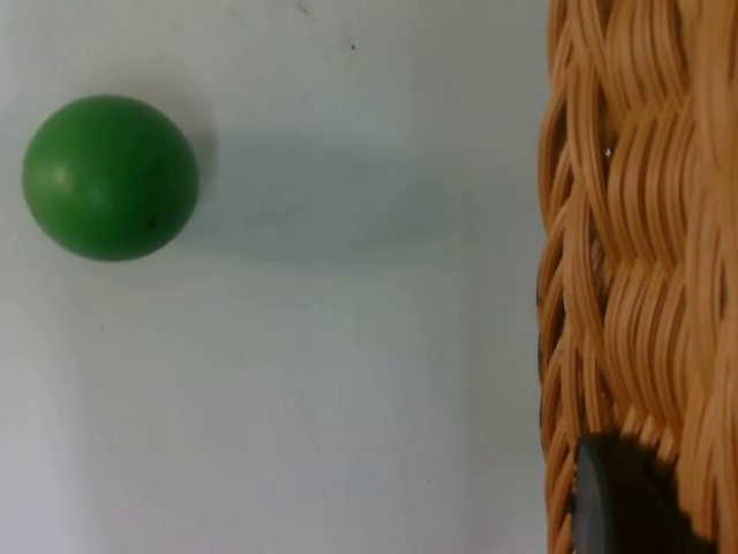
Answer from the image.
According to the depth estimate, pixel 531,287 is 29 cm from the camera.
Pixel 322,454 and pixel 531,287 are 11 cm apart.
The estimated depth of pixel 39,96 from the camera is 20 cm.
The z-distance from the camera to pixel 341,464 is 26 cm.
